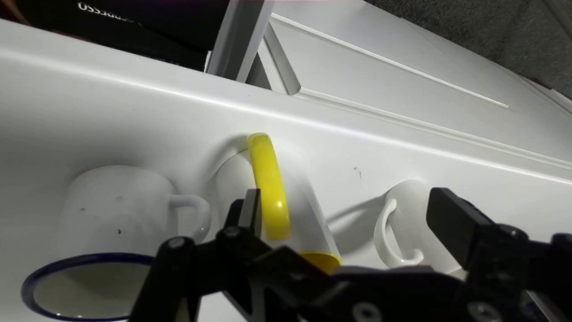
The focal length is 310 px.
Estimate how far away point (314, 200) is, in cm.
22.9
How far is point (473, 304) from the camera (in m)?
0.071
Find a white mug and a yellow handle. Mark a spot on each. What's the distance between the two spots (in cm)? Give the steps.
White mug: pixel (124, 204), depth ≈ 20.0 cm
Yellow handle: pixel (261, 150), depth ≈ 19.1 cm
Gap in the image plane ≈ 9.6 cm
Depth gap = 20.0 - 19.1 = 0.9 cm
Total distance = √(gap in the image plane² + depth gap²) = √(9.6² + 0.9²) = 9.6 cm
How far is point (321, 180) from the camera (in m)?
0.295
